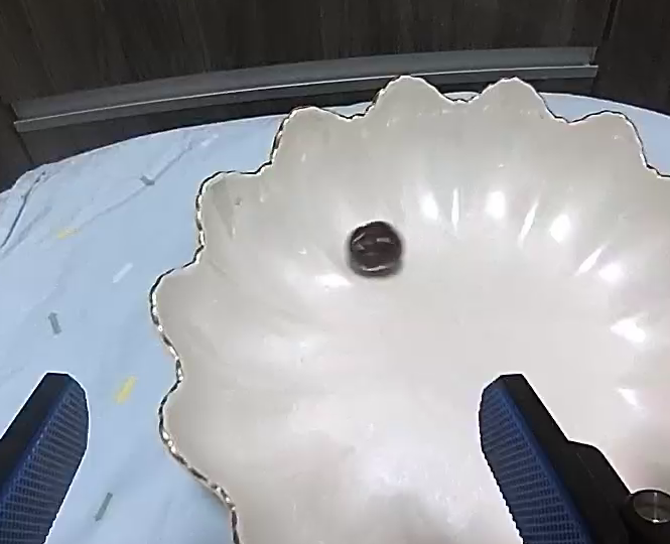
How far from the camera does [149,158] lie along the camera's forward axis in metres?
0.402

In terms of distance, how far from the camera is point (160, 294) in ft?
0.848

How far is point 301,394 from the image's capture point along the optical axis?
0.297 meters

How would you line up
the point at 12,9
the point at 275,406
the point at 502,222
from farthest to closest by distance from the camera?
the point at 12,9
the point at 502,222
the point at 275,406

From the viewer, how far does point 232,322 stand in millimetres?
290

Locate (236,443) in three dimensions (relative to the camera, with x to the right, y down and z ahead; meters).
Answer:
(-0.041, 0.073, 0.254)

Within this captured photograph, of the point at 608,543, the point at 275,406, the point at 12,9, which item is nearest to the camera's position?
the point at 608,543

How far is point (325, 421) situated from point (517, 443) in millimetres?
196

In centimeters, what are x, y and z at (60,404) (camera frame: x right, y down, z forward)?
(-4.7, 2.4, 9.9)

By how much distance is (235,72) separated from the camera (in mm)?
536

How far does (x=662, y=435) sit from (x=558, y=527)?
0.224m

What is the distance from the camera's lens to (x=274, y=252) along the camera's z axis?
1.041 feet

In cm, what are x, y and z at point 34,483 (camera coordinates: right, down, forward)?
(-4.7, 3.4, 8.6)

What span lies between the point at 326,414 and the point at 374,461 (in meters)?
0.033

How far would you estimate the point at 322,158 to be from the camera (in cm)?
32.5

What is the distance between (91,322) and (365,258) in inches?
6.14

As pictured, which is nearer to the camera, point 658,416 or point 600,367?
point 658,416

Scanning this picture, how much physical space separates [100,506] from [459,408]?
0.179 m

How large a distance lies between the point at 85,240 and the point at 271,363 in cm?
15.3

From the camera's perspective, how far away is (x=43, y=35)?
47.4 centimetres

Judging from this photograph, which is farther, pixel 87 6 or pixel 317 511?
pixel 87 6

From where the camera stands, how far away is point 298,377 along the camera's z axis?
0.302m
